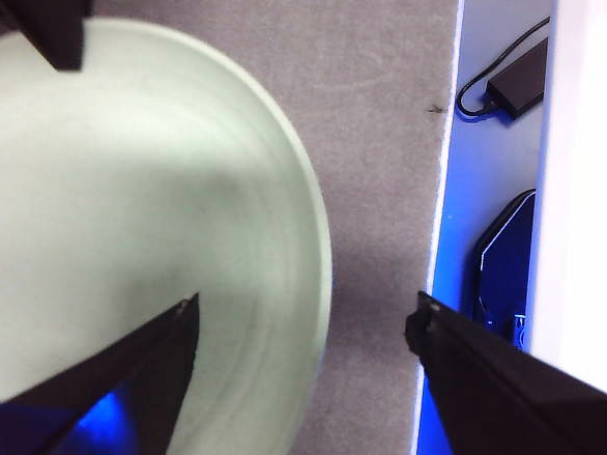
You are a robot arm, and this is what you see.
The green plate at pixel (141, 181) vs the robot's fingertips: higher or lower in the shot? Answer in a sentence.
The green plate at pixel (141, 181) is higher in the shot.
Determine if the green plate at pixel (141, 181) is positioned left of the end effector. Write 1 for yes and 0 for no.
1
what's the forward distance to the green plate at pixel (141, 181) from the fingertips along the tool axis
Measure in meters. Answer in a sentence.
The forward offset of the green plate at pixel (141, 181) from the gripper's fingertips along the tool axis is 0.073 meters.
